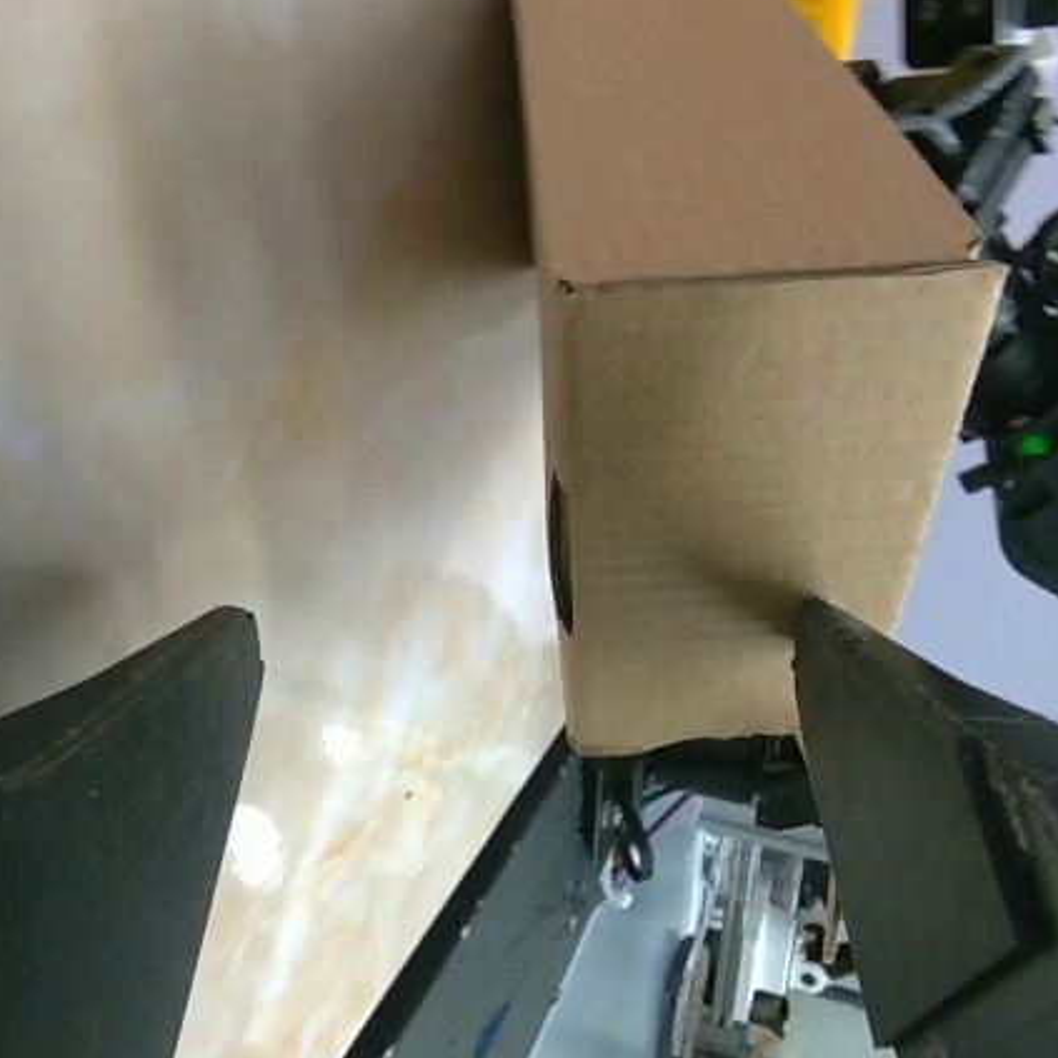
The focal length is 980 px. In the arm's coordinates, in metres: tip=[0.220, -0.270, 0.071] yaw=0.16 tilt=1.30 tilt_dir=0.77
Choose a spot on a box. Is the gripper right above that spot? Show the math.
Box: at (766, 288)
Going straight down, the gripper lands at: (521, 627)
Offset right in the image: about -0.013 m, ignoring height (the point only appears right of the landing spot because of the viewpoint)
Offset up in the image: about 0.052 m
Image right, in the arm's axes = (cos(yaw), sin(yaw)) = (cos(0.16), sin(0.16)) = (0.987, 0.159)
Image up, in the arm's axes = (-sin(yaw), cos(yaw)) = (-0.159, 0.987)
Move = offset right * image right + offset up * image up = -0.013 * (0.987, 0.159) + 0.052 * (-0.159, 0.987) = (-0.021, 0.049) m
New position = tip + move = (0.220, -0.270) + (-0.021, 0.049) = (0.199, -0.221) m
Distance to move = sqrt((-0.021)^2 + 0.049^2) = 0.053 m
Lined up (within 0.02 m)? 0.053 >= 0.02, so no
